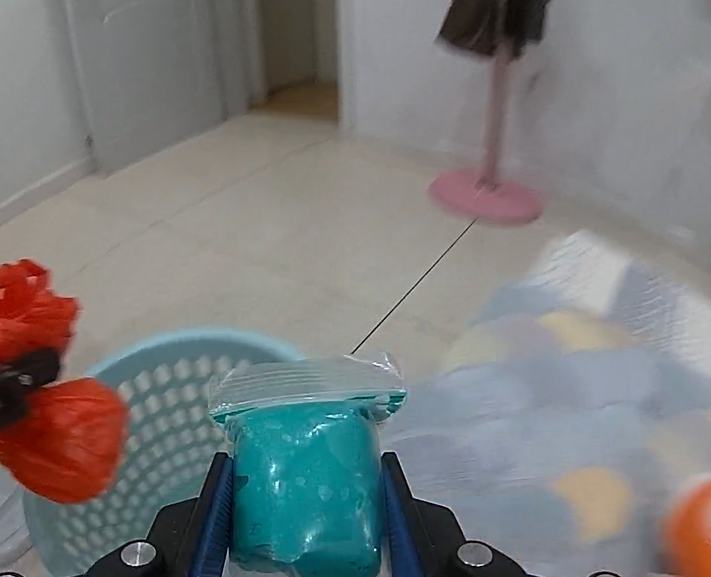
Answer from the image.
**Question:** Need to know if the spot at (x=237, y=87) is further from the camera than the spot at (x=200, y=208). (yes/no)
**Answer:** yes

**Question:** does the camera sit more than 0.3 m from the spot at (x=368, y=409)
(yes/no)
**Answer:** no

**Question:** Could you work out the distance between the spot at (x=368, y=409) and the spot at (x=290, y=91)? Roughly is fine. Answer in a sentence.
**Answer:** That's roughly 3.0 m.

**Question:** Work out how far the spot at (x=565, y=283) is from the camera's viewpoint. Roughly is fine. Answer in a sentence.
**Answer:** It's about 0.4 m away.

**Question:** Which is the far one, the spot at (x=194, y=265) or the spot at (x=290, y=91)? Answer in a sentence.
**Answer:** That's the spot at (x=290, y=91).

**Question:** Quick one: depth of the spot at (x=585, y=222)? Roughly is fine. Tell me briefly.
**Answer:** 1.4 m, roughly.

